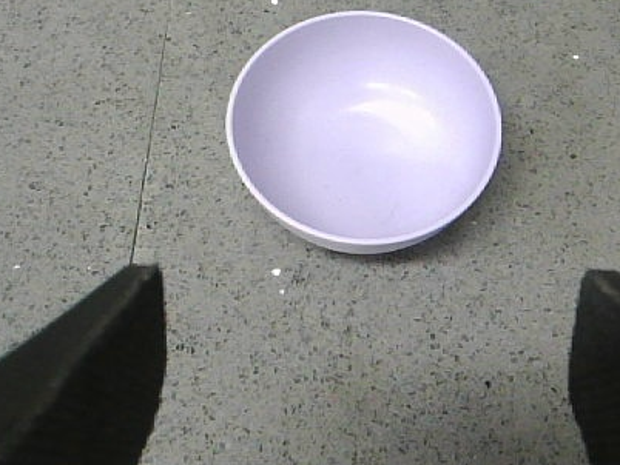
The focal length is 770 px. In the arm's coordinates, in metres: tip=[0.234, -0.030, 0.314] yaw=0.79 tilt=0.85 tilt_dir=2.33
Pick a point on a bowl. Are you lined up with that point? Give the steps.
Bowl: at (364, 117)
Spot straight below the gripper: (340, 463)
Gap right in the image ≈ 0.008 m
Gap up in the image ≈ 0.172 m
Image right, in the arm's axes = (cos(yaw), sin(yaw)) = (cos(0.79), sin(0.79)) = (0.704, 0.710)
Image up, in the arm's axes = (-sin(yaw), cos(yaw)) = (-0.710, 0.704)
Move = gap right × image right + gap up × image up = 0.008 × (0.704, 0.710) + 0.172 × (-0.710, 0.704) = (-0.116, 0.127) m
Goal = tip + move = (0.234, -0.030) + (-0.116, 0.127) = (0.118, 0.097) m
Length of the move = √((-0.116)² + 0.127²) = 0.172 m
Lined up (within 0.02 m)? 0.172 ≥ 0.02, so no
